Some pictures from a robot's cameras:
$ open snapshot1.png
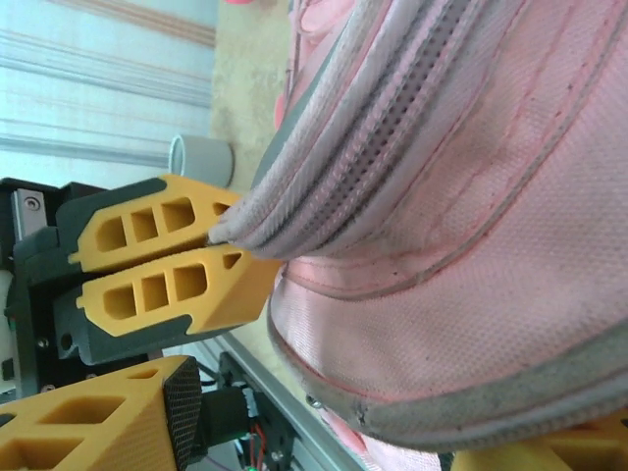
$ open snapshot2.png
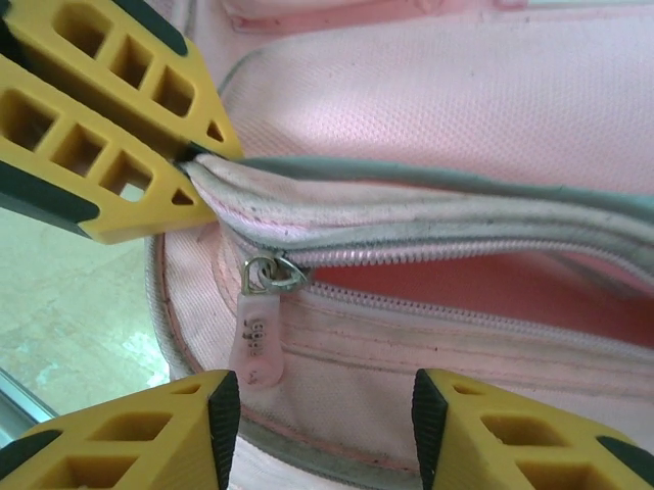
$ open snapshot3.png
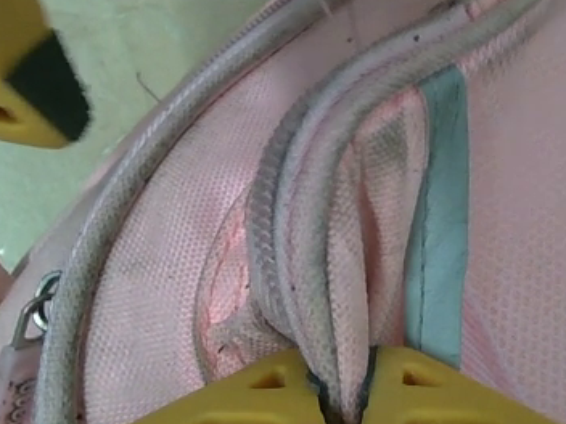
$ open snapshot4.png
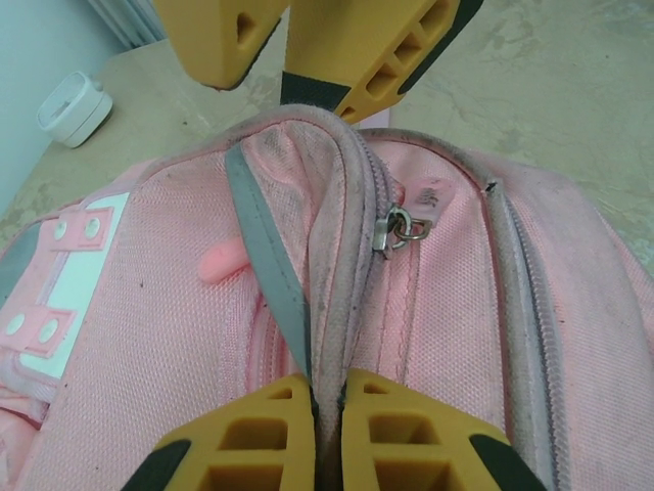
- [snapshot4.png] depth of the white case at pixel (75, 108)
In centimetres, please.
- About 49.3 cm
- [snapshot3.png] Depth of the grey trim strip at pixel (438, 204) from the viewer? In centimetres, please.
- About 9.1 cm
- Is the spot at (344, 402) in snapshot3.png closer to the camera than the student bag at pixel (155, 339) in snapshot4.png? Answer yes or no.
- Yes
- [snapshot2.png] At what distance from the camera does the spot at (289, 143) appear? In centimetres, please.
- About 14.1 cm
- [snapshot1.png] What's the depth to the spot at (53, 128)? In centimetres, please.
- About 58.0 cm
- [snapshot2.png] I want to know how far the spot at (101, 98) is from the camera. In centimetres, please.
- About 9.8 cm
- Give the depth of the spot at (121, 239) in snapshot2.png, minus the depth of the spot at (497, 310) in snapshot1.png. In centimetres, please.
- 4.5 cm
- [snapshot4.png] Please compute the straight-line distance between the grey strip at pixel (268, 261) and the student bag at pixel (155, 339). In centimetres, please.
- About 5.9 cm
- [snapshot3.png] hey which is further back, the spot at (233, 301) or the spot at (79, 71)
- The spot at (79, 71)
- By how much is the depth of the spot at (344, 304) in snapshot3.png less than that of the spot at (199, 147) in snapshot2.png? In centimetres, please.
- 3.2 cm
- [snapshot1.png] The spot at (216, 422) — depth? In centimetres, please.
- About 44.9 cm
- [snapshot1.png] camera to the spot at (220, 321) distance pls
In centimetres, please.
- About 12.4 cm
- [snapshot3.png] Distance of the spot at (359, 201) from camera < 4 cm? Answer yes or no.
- No
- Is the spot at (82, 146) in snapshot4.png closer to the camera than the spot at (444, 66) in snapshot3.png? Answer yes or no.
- No
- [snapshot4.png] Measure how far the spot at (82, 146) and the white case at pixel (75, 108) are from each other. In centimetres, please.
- About 4.8 cm
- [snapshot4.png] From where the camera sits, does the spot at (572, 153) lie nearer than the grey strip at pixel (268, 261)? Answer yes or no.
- No
